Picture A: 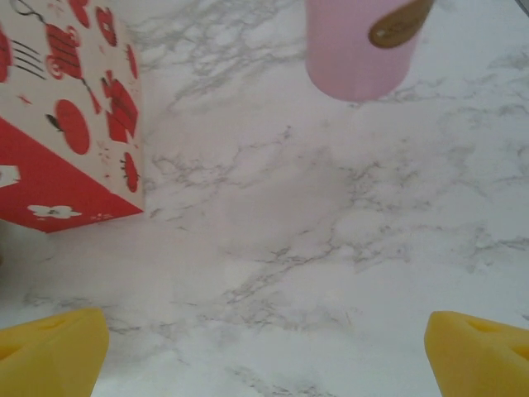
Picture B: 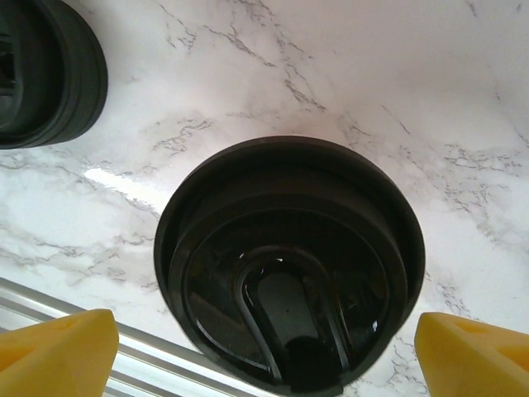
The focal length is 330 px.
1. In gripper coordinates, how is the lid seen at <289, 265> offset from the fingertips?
right by 0.7 cm, up by 1.5 cm, forward by 1.0 cm
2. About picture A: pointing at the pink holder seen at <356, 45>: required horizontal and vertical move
right by 7.2 cm, up by 7.7 cm
